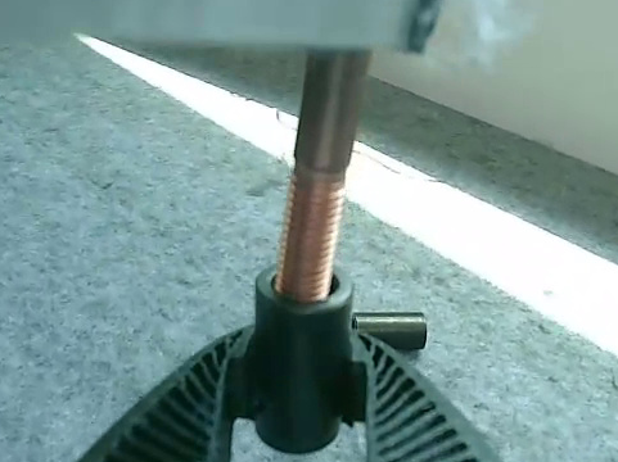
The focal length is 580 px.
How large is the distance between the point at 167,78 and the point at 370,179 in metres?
0.221

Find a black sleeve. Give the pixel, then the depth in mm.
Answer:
(302, 361), 106 mm

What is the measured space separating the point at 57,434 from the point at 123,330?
0.186 ft

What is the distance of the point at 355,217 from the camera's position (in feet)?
1.197

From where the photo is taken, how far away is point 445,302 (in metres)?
0.308

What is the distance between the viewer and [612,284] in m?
0.331

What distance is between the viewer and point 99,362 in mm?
260

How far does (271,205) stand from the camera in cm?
36.8

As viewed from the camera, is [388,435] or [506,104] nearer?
[388,435]

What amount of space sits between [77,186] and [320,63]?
31.8 centimetres

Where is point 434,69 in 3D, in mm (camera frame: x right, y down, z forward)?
(112, -143, 512)

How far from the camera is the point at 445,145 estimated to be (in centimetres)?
45.3

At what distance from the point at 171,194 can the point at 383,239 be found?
13.6 cm

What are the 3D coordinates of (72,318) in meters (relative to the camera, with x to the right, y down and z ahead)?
(-0.112, 0.042, 0.280)

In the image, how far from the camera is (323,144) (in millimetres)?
91

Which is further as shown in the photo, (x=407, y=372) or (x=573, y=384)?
(x=573, y=384)

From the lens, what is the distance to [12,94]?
466 millimetres

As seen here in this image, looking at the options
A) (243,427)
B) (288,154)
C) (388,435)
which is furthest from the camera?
(288,154)
